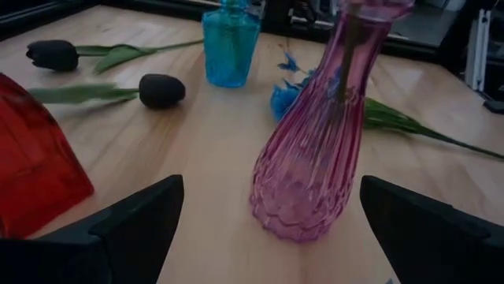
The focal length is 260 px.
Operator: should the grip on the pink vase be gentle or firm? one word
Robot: Gentle
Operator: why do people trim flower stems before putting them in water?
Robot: So they soak up water better
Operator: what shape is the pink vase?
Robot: It has a rounded, ribbed bottom that tapers up into a narrow neck and flares out at the top.
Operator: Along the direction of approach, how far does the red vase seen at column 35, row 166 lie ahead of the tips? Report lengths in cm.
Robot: The axial distance from the jaws to the red vase seen at column 35, row 166 is 3.2 centimetres.
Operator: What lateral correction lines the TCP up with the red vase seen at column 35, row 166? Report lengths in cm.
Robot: Lining my fingers up with the red vase seen at column 35, row 166 takes a sideways move of 13.3 centimetres left.
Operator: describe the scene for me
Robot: A wooden tabletop is seen between two black gripper fingers, with a ribbed pink vase standing between them. A blue glass vase is further back, two dark tulip-like flowers lie on the left, and a blue flower lies behind the pink vase. Part of a red object shows at the left edge.
